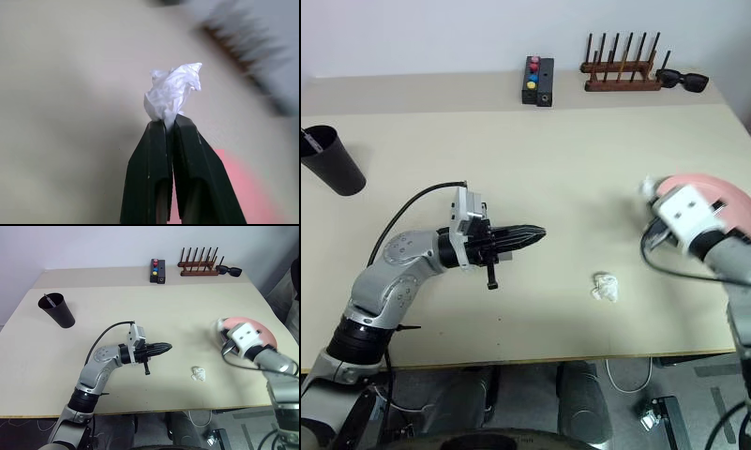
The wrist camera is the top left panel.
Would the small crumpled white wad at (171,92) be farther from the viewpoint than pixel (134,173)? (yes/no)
yes
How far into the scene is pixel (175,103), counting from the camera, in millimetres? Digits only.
86
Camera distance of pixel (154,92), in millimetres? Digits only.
90
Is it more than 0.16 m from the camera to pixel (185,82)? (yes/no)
no
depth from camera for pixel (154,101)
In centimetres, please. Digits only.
8.6
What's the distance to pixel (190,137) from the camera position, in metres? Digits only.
0.069
